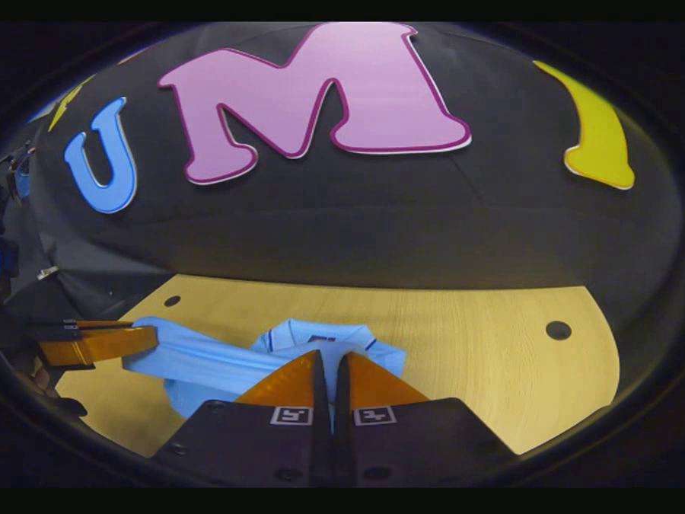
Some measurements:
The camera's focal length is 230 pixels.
Prompt: How far is the spot at x=469, y=374 from me, looking through this camera?
Response: 261 mm

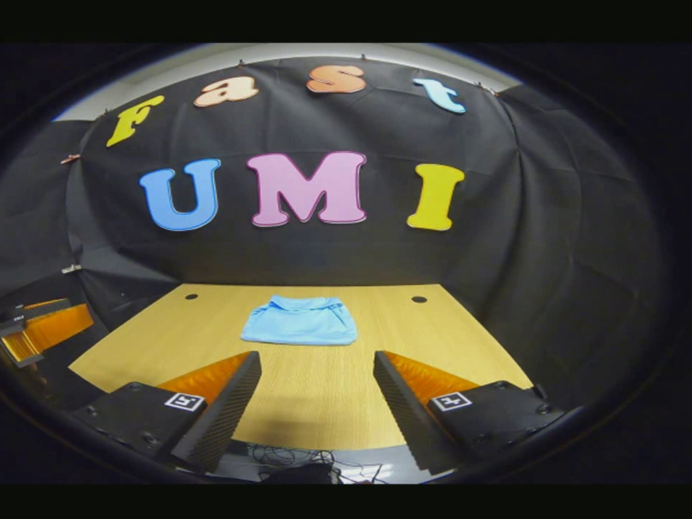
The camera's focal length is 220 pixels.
Prompt: How far is the spot at x=280, y=131 from me, looking through this camera?
Response: 481 mm

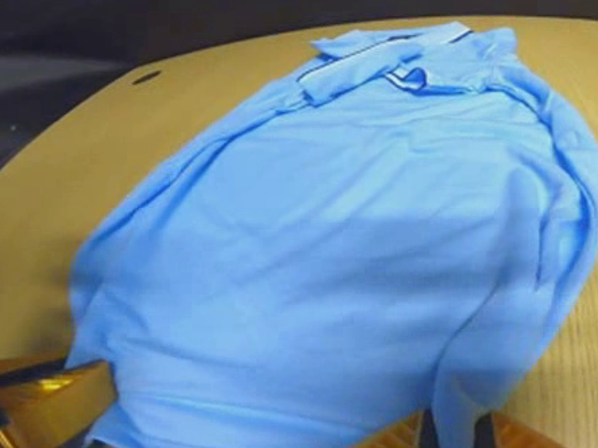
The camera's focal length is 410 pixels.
Prompt: How far is the spot at x=170, y=243 from me, looking through this camera?
Response: 272 mm

